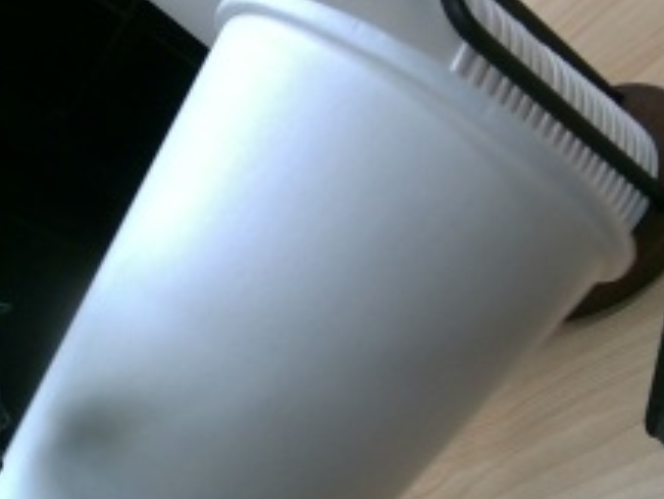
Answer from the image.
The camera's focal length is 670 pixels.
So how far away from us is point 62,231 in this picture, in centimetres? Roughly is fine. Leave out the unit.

138

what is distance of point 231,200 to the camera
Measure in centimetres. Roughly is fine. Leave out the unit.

9

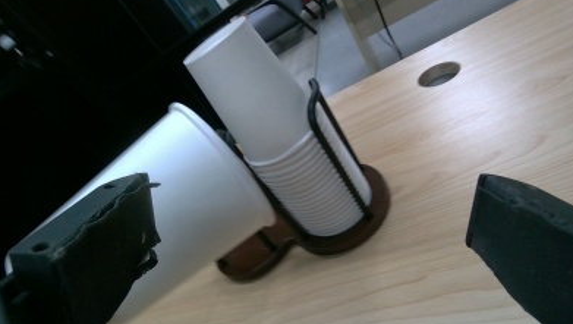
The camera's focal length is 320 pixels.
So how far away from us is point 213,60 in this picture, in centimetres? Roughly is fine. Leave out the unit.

21

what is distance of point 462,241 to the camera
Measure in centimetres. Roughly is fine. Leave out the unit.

23

